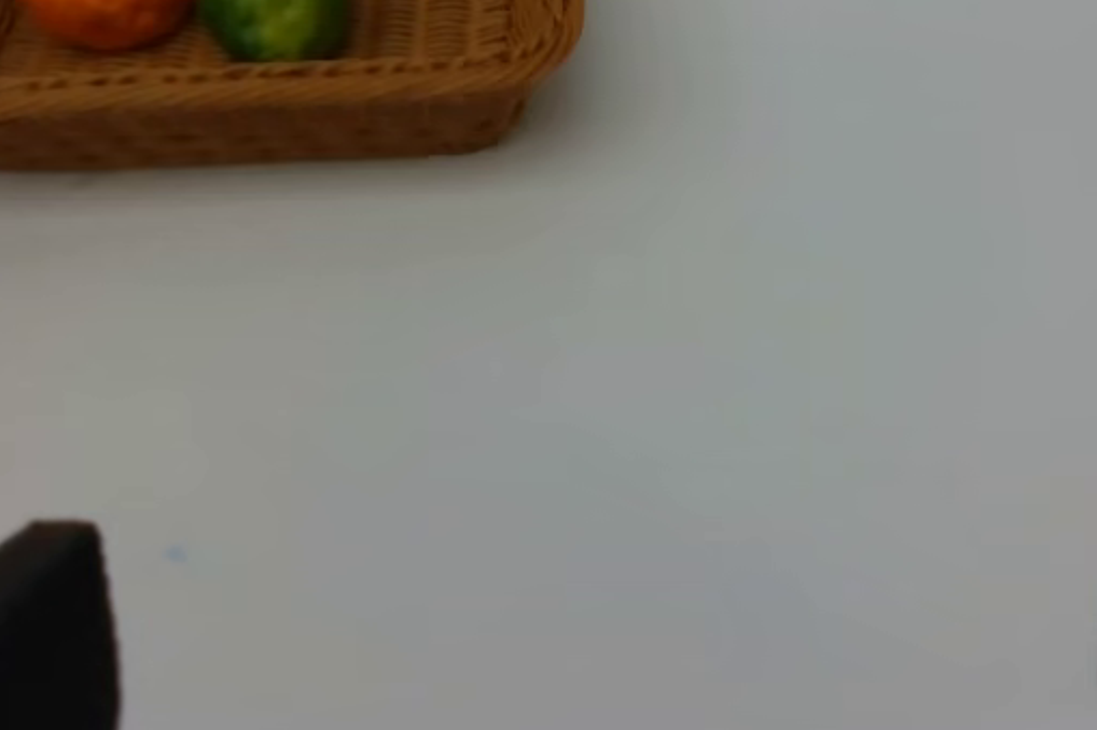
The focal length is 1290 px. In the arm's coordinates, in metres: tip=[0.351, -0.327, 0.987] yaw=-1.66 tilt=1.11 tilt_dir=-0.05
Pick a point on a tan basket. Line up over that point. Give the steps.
Tan basket: pixel (309, 117)
Where the gripper would land: below the image
Offset right in the image ≈ -0.117 m
Offset up in the image ≈ 0.308 m
Image right, in the arm's axes = (cos(yaw), sin(yaw)) = (cos(-1.66), sin(-1.66)) = (-0.089, -0.996)
Image up, in the arm's axes = (-sin(yaw), cos(yaw)) = (0.996, -0.089)
Move = offset right × image right + offset up × image up = -0.117 × (-0.089, -0.996) + 0.308 × (0.996, -0.089) = (0.317, 0.089) m
New position = tip + move = (0.351, -0.327) + (0.317, 0.089) = (0.668, -0.238) m
Length of the move = √(0.317² + 0.089²) = 0.329 m
Lined up already (within 0.02 m)? 0.329 ≥ 0.02, so no
